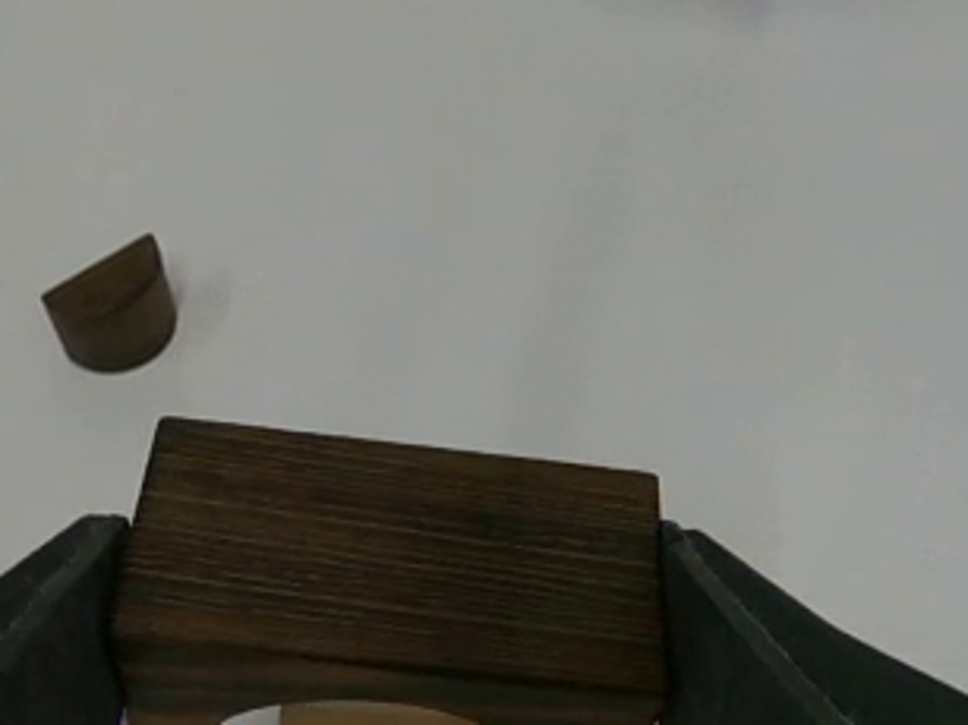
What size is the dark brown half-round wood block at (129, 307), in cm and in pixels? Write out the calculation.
Actual size ≈ 3.4 cm
Edges: (63, 346), (169, 285)
Size in the image = √((169 - 63)² + (346 - 285)²) = 122 px
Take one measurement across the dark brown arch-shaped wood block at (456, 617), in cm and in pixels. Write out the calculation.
Actual size ≈ 5.8 cm
Edges: (120, 578), (662, 641)
Size in the image = √((662 - 120)² + (641 - 578)²) = 546 px
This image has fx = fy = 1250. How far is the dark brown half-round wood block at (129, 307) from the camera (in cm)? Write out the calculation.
Distance = focal length · actual size / size in the image = 1250 · 3.4 / 122 = 34.8 cm
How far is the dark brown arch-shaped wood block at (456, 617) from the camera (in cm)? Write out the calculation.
Distance = focal length · actual size / size in the image = 1250 · 5.8 / 546 = 13.3 cm
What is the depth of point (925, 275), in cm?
36.5
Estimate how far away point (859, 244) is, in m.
0.373
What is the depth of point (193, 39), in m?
0.427
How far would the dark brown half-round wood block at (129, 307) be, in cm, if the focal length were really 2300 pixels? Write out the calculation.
Distance = focal length · actual size / size in the image = 2300 · 3.4 / 122 = 64.1 cm
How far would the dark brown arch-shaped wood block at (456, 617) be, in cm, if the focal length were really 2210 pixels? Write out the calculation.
Distance = focal length · actual size / size in the image = 2210 · 5.8 / 546 = 23.5 cm
